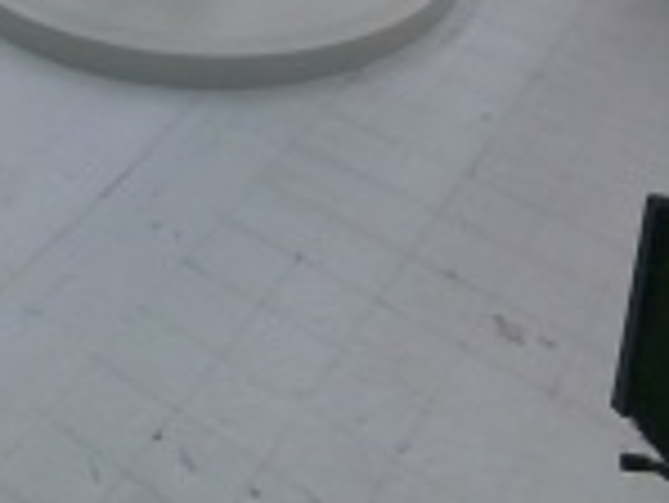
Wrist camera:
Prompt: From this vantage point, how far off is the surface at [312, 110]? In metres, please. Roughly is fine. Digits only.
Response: 0.31

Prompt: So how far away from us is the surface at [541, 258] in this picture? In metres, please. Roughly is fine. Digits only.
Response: 0.29

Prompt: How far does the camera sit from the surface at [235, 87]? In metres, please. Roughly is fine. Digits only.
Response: 0.31

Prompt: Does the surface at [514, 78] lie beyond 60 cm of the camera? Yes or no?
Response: No

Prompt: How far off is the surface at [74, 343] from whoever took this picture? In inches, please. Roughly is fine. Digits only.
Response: 9

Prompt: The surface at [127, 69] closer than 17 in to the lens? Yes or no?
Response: Yes

